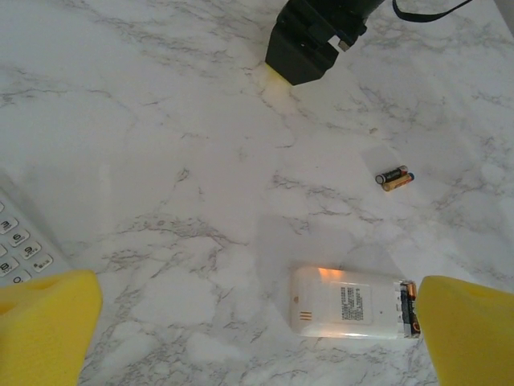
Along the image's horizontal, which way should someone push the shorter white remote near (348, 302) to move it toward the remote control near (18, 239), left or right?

Left.

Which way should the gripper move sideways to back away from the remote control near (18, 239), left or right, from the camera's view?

Right.

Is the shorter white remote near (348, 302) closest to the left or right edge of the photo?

Right.

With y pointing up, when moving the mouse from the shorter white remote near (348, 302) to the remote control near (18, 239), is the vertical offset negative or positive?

Positive.

